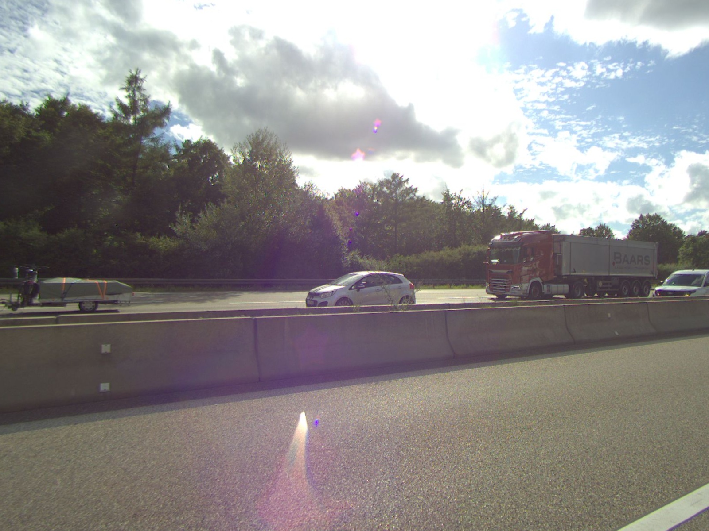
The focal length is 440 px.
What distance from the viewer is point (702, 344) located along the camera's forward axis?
30.4 feet

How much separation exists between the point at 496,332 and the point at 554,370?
1883 mm

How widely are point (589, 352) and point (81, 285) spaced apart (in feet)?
46.2

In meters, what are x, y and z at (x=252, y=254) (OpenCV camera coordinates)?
(-8.29, -0.87, 35.08)

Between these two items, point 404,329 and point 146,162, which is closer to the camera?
point 404,329

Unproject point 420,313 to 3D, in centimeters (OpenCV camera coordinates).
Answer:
(112, 79, 752)

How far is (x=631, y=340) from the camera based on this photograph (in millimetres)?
9554

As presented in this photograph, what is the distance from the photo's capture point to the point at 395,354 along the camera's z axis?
6.98 meters

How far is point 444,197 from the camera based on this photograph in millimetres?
71817

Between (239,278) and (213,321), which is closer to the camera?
(213,321)

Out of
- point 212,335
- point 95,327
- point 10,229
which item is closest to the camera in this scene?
point 95,327

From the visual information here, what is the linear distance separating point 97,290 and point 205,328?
33.8 feet

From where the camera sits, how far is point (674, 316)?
40.3 ft

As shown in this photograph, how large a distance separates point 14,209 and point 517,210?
73.3 m

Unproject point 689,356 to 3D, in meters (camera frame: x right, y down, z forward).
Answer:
(6.05, 1.58, 8.04)

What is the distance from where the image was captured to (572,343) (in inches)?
354

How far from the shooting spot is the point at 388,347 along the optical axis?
6975 mm

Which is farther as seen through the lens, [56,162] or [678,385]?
[56,162]

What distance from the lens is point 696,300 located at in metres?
13.2

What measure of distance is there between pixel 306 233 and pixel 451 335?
29226 mm

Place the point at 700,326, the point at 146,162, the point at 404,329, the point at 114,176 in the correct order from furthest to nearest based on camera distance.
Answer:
1. the point at 146,162
2. the point at 114,176
3. the point at 700,326
4. the point at 404,329

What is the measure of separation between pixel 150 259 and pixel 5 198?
1592cm

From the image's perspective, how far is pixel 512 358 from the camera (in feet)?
24.0
